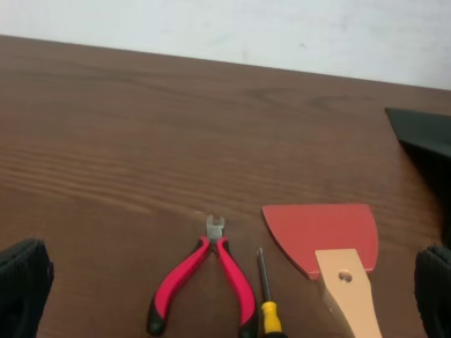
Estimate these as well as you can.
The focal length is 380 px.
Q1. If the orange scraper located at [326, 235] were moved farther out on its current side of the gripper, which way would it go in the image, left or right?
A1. right

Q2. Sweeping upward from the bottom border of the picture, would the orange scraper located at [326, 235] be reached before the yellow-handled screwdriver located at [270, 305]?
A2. no

